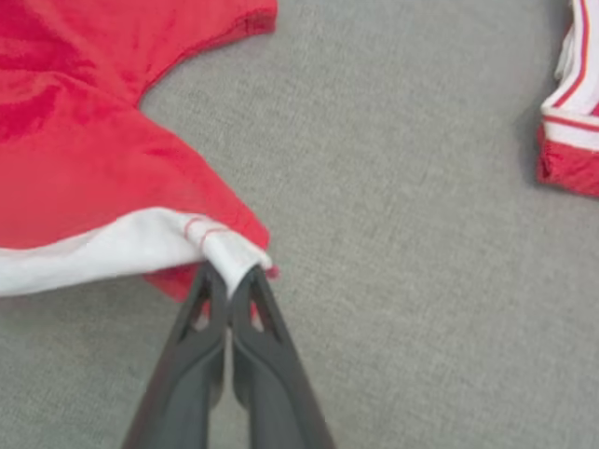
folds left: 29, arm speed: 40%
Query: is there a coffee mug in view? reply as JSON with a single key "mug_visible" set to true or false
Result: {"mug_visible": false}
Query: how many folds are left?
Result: 29 folds
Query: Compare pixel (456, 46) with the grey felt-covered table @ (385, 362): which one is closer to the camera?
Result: the grey felt-covered table @ (385, 362)
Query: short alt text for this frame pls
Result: Robot gripper at red and white fabric on a grey surface
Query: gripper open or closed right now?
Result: The gripper is closed, with its finger tips together on the fabric.
